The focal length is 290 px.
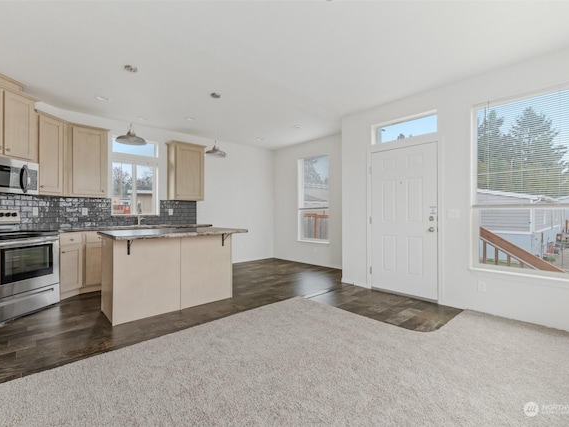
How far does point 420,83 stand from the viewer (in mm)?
3686

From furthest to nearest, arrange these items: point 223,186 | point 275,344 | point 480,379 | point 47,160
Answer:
1. point 223,186
2. point 47,160
3. point 275,344
4. point 480,379

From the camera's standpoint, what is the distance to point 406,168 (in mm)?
4108

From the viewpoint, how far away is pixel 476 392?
1.91m

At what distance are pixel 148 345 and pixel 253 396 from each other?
3.96 ft

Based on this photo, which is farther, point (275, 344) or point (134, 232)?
point (134, 232)

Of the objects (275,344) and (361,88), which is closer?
(275,344)

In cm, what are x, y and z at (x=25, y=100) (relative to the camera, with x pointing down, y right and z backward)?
(-138, -317, -347)

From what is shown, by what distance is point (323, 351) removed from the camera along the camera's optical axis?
2453 millimetres

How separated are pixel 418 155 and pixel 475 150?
65 centimetres

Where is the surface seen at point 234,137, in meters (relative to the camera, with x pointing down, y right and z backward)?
(-1.65, -1.10, -6.28)

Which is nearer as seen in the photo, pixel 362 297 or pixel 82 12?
pixel 82 12

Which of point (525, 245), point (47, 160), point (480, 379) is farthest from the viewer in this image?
point (47, 160)

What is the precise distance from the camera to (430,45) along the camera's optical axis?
2.86m

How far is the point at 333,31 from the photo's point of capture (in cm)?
262

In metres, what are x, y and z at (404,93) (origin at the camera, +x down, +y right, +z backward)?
(-1.63, 1.63, -3.98)

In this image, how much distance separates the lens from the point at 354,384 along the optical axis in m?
1.98

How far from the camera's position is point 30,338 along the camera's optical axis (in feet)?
8.63

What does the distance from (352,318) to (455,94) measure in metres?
3.02

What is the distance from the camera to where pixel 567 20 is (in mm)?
2519

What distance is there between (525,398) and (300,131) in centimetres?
505

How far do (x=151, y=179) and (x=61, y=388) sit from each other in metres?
4.16

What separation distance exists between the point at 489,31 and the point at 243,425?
364cm
